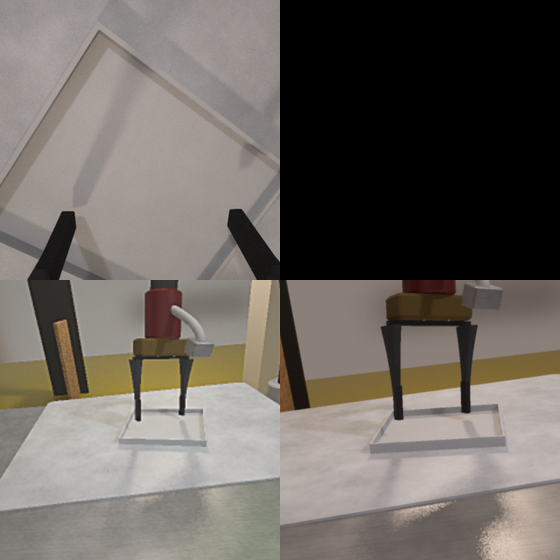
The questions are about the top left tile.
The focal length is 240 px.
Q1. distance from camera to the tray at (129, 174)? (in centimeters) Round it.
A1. The camera is 15 centimeters from the tray at (129, 174).

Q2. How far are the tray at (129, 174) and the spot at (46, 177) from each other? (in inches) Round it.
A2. Best guess: 2 inches.

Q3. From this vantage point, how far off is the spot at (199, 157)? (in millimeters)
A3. Its depth is about 158 millimeters.

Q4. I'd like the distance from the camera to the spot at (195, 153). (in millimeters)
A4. 157 millimeters or so.

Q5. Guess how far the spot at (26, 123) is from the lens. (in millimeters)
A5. The camera is 139 millimeters from the spot at (26, 123).

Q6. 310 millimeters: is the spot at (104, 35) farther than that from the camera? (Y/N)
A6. N

